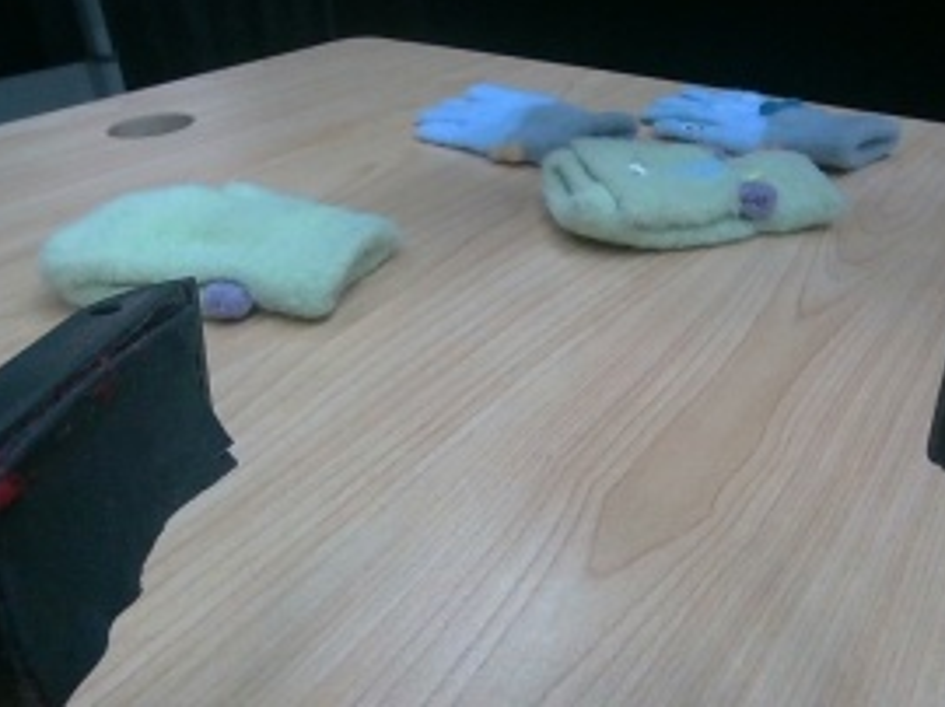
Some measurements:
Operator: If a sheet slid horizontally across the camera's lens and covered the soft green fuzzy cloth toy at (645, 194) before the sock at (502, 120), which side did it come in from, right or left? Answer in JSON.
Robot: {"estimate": "right"}
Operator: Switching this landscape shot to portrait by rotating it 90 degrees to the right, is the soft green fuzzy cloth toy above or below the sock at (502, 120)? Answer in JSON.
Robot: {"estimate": "below"}
